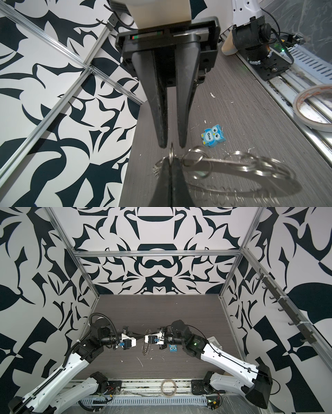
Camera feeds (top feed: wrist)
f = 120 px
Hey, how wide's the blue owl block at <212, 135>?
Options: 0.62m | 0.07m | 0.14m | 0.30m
0.07m
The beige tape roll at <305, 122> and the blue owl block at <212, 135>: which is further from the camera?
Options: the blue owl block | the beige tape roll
the blue owl block
